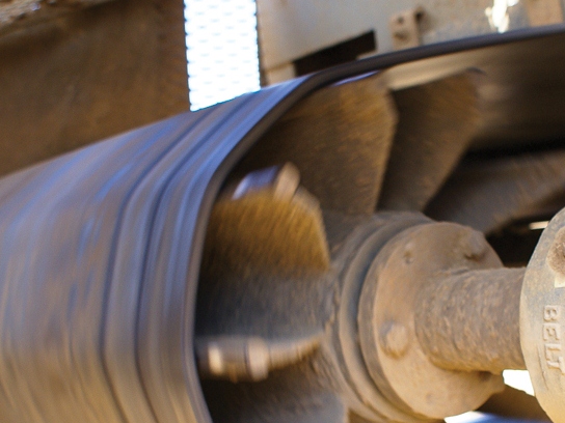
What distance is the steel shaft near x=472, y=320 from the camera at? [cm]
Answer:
108.2 cm
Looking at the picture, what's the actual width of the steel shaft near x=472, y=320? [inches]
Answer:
3.2 in
